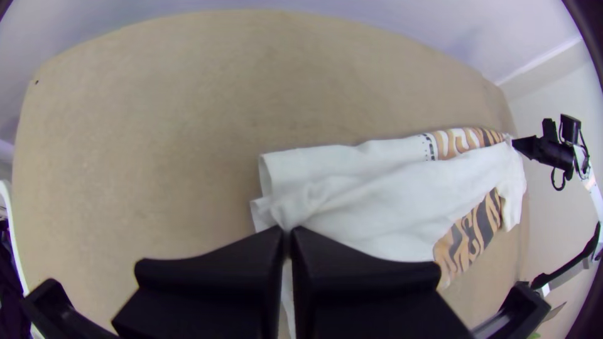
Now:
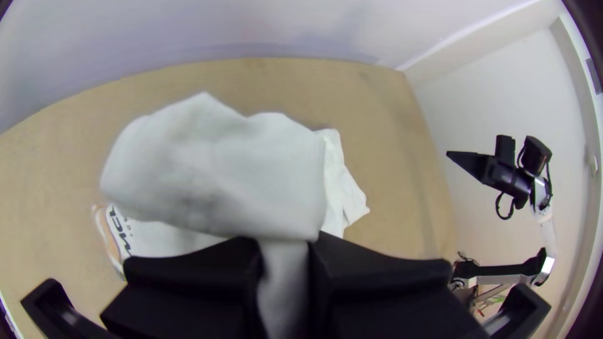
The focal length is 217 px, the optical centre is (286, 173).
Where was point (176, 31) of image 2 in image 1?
out of view
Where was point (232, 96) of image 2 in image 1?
[425, 74]
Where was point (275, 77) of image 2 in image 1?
[445, 68]
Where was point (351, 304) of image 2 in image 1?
on the gripper
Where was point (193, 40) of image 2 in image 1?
[367, 9]
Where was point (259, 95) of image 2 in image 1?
[441, 80]
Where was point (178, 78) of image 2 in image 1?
[378, 38]
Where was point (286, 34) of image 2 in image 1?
[435, 31]
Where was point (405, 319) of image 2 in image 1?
on the gripper
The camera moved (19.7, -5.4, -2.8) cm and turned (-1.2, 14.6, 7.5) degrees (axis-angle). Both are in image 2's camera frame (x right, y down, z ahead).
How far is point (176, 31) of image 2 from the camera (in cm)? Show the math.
Match in image 1: out of view, so can't triangulate
Estimated depth ≈ 27.1 cm
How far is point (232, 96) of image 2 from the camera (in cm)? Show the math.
Match in image 1: (425, 74)
Lens distortion: too large to triangulate
Estimated depth ≈ 30.9 cm
